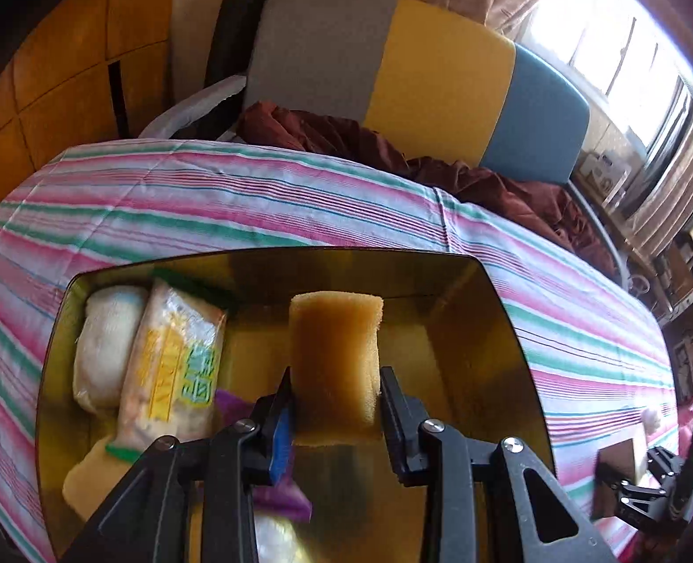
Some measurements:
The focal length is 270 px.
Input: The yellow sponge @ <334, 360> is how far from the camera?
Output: 90 millimetres
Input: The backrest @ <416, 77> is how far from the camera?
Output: 577 millimetres
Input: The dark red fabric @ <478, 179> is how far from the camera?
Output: 320 millimetres
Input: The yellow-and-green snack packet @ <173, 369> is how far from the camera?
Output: 109 millimetres
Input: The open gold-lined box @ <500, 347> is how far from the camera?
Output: 142 millimetres
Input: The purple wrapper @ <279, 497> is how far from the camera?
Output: 90 millimetres
